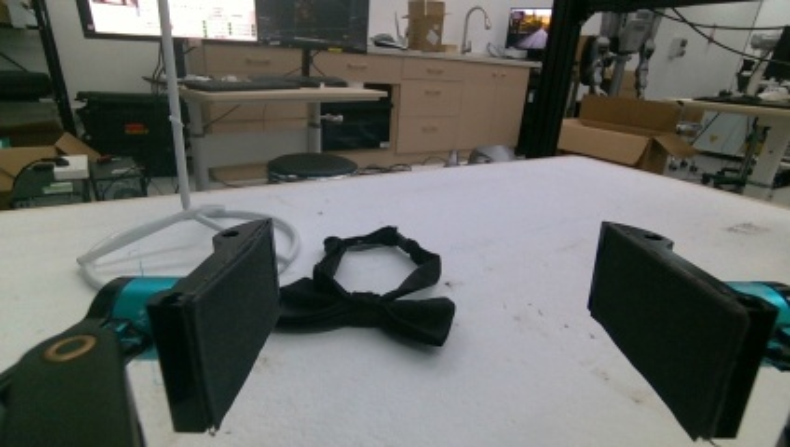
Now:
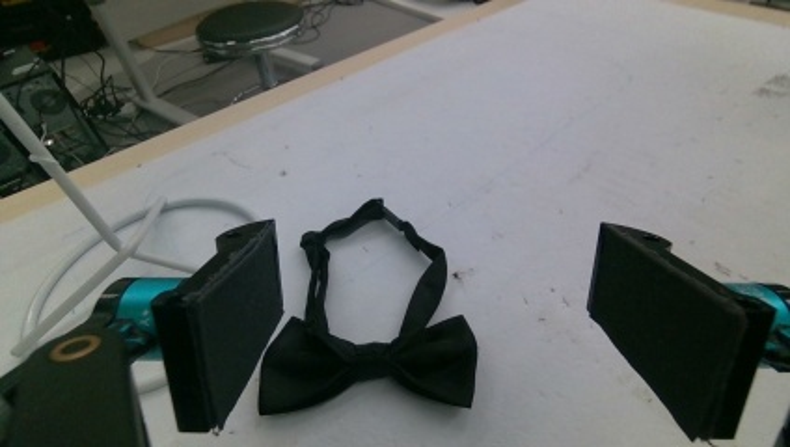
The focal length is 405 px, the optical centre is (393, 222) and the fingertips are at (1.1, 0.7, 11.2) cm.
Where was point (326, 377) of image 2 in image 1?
[325, 306]
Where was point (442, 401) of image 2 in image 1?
[418, 339]
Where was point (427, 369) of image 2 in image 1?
[410, 317]
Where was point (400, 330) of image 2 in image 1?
[393, 293]
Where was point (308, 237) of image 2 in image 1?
[330, 238]
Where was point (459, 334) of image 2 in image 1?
[442, 300]
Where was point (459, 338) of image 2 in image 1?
[441, 302]
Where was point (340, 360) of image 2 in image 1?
[339, 296]
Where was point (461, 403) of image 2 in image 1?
[434, 339]
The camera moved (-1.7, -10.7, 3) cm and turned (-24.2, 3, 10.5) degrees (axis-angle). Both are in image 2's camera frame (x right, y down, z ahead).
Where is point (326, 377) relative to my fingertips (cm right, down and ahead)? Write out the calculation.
In image 1: (325, 306)
Lens distortion: small
Corrected for the turn = (325, 306) rotated by (24.2, -3, -10.5) degrees = (304, 146)
Shift in y = 146 − 377 = -231 px
Pixels from centre = 146 − 222 = -76 px
Depth = (focal length × move down − pixels from centre × move ahead) / shift = (405 × (-10.7) − (-76) × 3) / (-231) = (-4333.5 − (-228)) / (-231) = -4105.5 / (-231) = 17.8 cm
Right of the camera = (x − centre x) × depth / focal length = (326 − 393) × 17.8 / 405 = -2.9 cm
Down from the camera = (y − centre y) × depth / focal length = (377 − 222) × 17.8 / 405 = 6.8 cm
Offset = (right, down, depth) − fingertips = (-2.9, 6.8, 17.8) − (1.1, 0.7, 11.2) = (-4.0, 6.1, 6.6) cm
Is that point where the fingertips would close? no
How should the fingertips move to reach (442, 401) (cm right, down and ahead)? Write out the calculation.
In image 1: (418, 339)
Lens distortion: small
Corrected for the turn = (418, 339) rotated by (24.2, -3, -10.5) degrees = (401, 161)
Shift in y = 161 − 401 = -240 px
Pixels from centre = 161 − 222 = -61 px
Depth = (focal length × move down − pixels from centre × move ahead) / shift = (405 × (-10.7) − (-61) × 3) / (-240) = (-4333.5 − (-183)) / (-240) = -4150.5 / (-240) = 17.3 cm
Right of the camera = (x − centre x) × depth / focal length = (442 − 393) × 17.3 / 405 = 2.1 cm
Down from the camera = (y − centre y) × depth / focal length = (401 − 222) × 17.3 / 405 = 7.6 cm
Offset = (right, down, depth) − fingertips = (2.1, 7.6, 17.3) − (1.1, 0.7, 11.2) = (1.0, 6.9, 6.1) cm
Is that point where the fingertips would close? no
